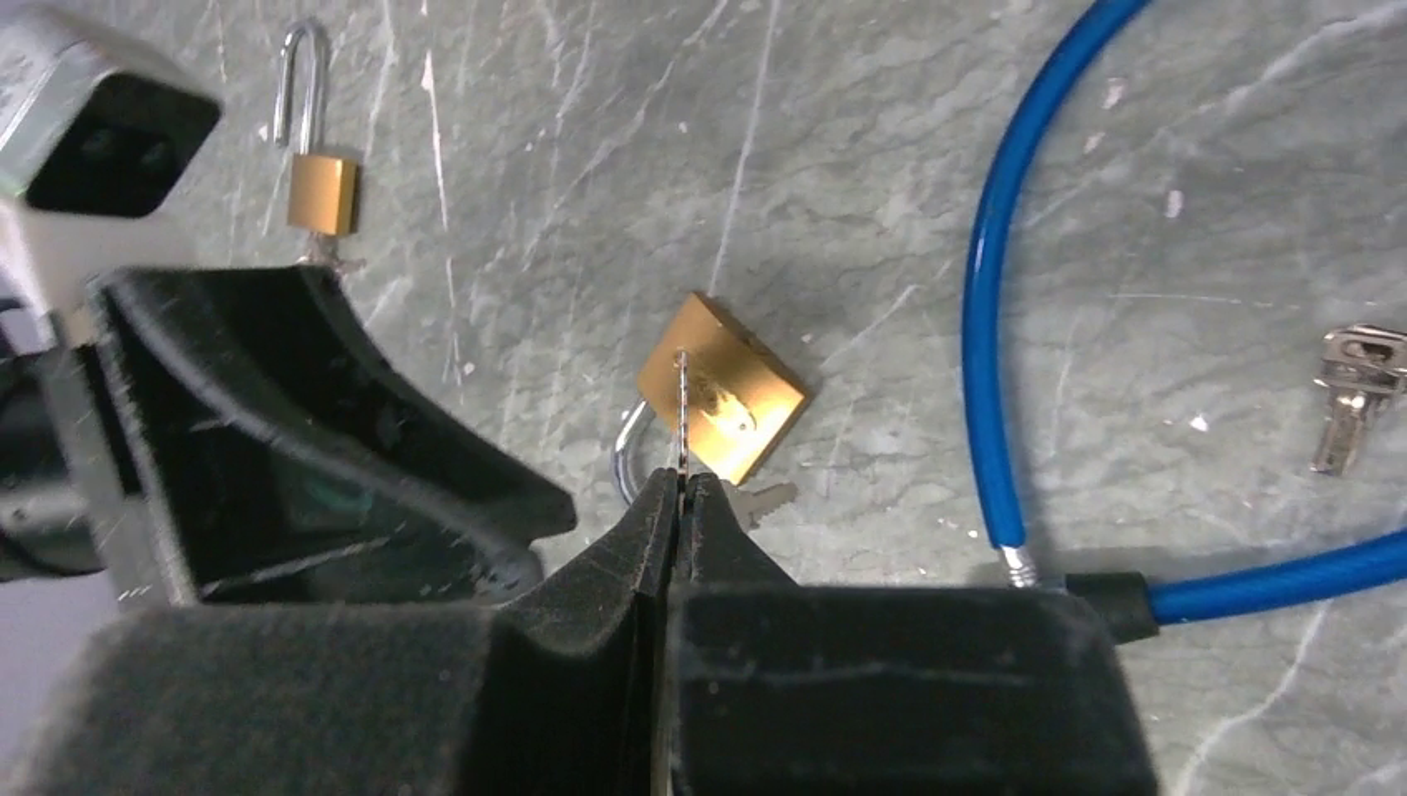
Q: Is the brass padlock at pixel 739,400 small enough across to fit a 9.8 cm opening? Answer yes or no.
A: yes
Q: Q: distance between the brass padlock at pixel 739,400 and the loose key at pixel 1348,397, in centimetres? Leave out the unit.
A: 18.9
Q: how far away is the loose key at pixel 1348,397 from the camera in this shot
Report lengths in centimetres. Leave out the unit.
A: 19.9
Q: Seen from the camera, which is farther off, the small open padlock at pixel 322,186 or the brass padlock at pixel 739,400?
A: small open padlock
